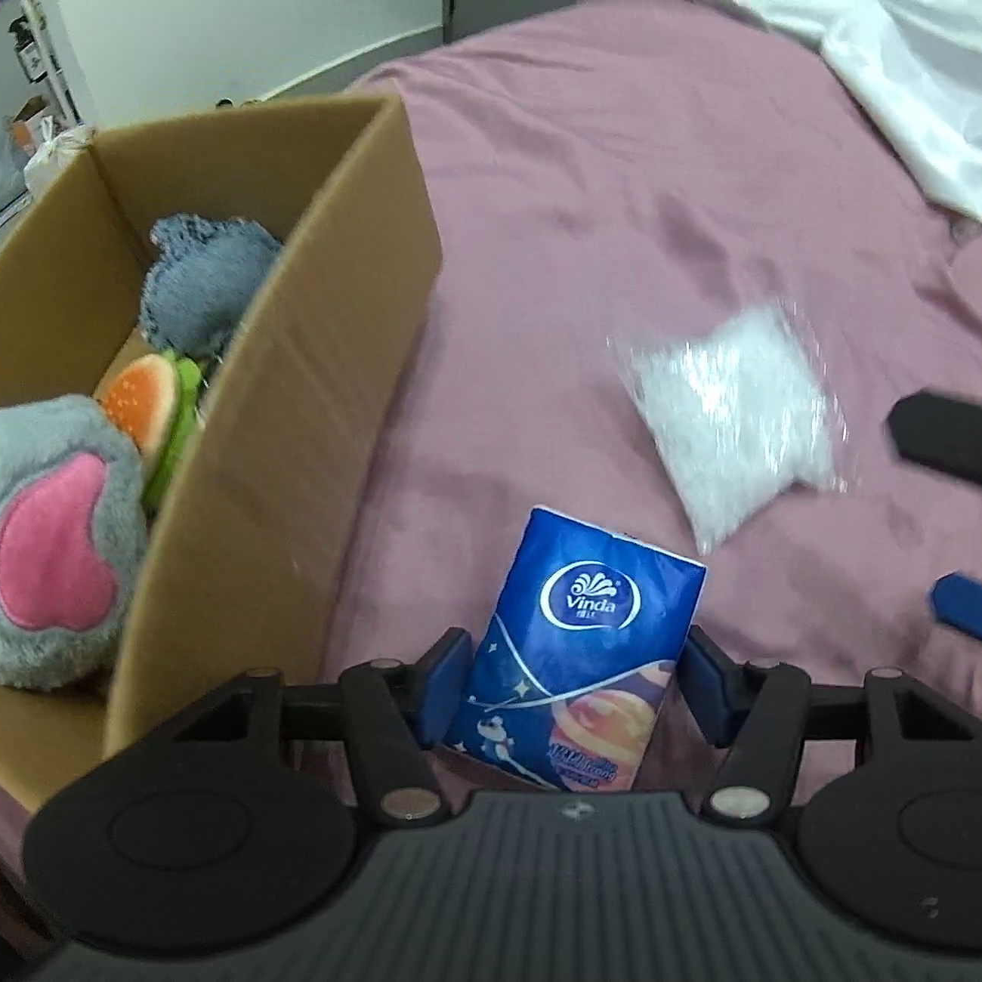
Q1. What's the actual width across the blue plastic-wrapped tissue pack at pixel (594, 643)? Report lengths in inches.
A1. Maybe 1.8 in.

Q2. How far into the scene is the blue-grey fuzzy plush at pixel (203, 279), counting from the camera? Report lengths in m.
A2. It's 0.160 m away.

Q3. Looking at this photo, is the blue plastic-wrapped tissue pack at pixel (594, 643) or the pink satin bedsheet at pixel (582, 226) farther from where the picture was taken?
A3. the pink satin bedsheet

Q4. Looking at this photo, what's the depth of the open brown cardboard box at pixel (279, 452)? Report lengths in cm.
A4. Depth: 11.0 cm.

